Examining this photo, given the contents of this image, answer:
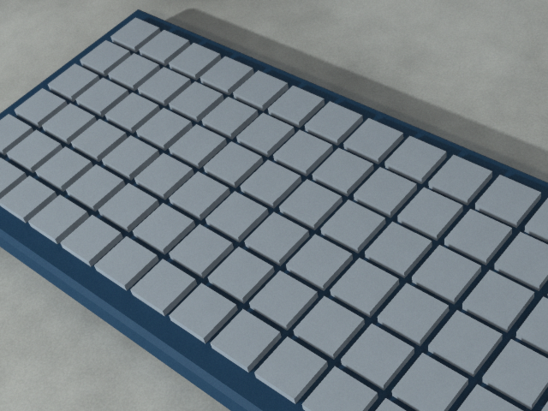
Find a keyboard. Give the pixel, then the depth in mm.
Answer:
(276,232), 315 mm

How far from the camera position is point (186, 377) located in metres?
0.30

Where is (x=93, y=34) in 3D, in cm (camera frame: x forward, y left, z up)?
(44.2, 8.8, 8.4)

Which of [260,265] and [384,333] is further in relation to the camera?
[260,265]

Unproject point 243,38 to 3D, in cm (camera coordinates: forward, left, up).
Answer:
(42.2, 1.4, 7.8)

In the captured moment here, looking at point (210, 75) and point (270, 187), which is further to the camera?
point (210, 75)

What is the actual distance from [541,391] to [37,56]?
0.29m

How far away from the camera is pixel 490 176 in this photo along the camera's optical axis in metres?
0.32

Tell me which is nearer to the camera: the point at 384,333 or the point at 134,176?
the point at 384,333

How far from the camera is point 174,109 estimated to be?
0.37 metres

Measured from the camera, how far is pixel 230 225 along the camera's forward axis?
321 millimetres

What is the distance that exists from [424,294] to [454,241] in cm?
2.4

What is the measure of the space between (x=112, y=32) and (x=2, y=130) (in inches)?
2.90

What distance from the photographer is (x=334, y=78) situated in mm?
392

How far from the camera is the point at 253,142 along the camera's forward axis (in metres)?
0.35

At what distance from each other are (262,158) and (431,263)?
3.22 inches

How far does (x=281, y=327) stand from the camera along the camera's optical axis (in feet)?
0.96

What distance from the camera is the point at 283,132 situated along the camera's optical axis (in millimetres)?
349
